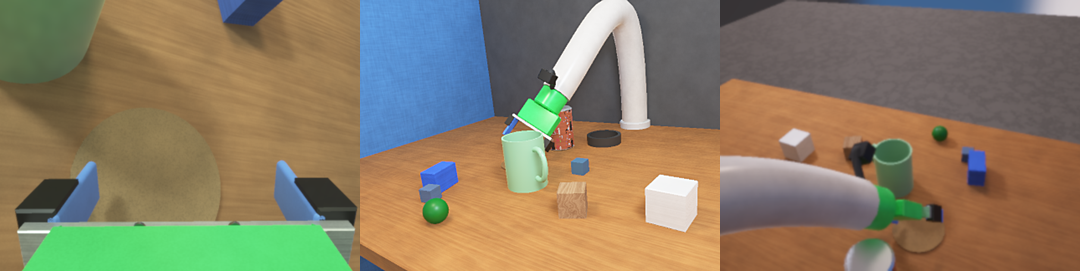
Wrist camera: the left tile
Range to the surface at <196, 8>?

Its depth is about 26.0 centimeters.

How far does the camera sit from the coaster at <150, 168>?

Maybe 20.0 centimeters.

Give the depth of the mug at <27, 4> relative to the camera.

Its depth is about 11.6 centimeters.

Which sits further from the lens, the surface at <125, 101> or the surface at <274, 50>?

The surface at <274, 50>, by depth.

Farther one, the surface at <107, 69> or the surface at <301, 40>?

My answer is the surface at <301, 40>.

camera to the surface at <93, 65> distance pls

Approximately 20.5 centimeters.

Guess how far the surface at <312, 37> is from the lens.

Around 32.7 centimeters.

